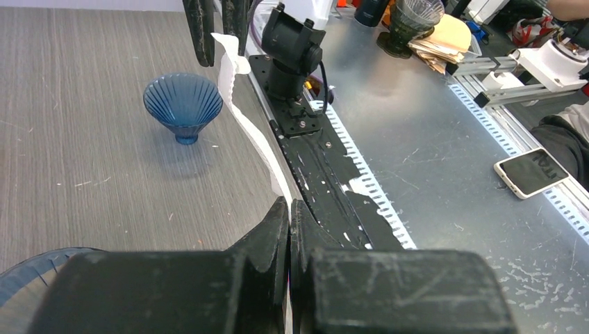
Tell me the distance from the viewpoint to point (x=21, y=88).
(a) 86.1 centimetres (b) 41.8 centimetres
(b) 41.8 centimetres
Can you see whether point (x=521, y=40) or point (x=285, y=161) is farther from the camera?
(a) point (x=521, y=40) (b) point (x=285, y=161)
(a) point (x=521, y=40)
Camera-to-point (x=311, y=146) range?
(a) 49.1 centimetres (b) 90.9 centimetres
(a) 49.1 centimetres
delta depth point (x=559, y=183) vs point (x=398, y=170)?
(a) 6.0 centimetres (b) 8.9 centimetres
(b) 8.9 centimetres
Point (x=327, y=122) is how far from the camera?
(a) 89.1 centimetres (b) 150.0 centimetres (c) 52.9 centimetres (d) 31.4 centimetres
(c) 52.9 centimetres
Distance between point (x=285, y=161) and point (x=327, y=122) please
(a) 11.7 centimetres (b) 25.2 centimetres
(a) 11.7 centimetres
Checking: how far is point (x=21, y=88) from point (x=311, y=146)?
(a) 42.5 centimetres (b) 21.4 centimetres (c) 10.8 centimetres (d) 84.2 centimetres
(a) 42.5 centimetres
